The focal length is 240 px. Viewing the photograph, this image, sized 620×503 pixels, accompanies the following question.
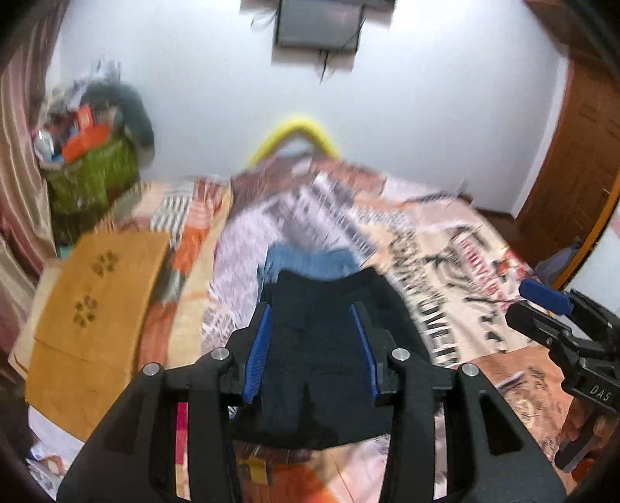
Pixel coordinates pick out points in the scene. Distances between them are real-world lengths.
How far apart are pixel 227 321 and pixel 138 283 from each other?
22.9 centimetres

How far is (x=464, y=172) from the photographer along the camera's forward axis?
1.447 metres

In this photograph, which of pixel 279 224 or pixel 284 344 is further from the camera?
pixel 279 224

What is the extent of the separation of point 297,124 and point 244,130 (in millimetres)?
295

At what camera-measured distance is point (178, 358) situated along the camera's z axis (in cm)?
27.3

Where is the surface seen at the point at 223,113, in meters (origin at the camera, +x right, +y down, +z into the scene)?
(-0.470, -0.724, 1.060)

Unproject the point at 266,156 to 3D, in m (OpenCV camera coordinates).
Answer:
(-0.253, -0.525, 1.263)

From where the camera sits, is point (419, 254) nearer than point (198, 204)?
Yes

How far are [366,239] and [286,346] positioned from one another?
11.36 inches

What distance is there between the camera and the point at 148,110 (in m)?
0.929

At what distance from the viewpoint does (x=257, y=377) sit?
0.249 feet

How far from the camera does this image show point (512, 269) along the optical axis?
0.409 metres

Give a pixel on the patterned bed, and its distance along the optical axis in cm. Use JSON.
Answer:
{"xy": [484, 247], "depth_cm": 45.4}

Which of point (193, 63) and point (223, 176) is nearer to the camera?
point (193, 63)

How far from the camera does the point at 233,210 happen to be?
1.682ft

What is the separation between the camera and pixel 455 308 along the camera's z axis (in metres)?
0.339

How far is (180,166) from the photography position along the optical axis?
1.222 metres
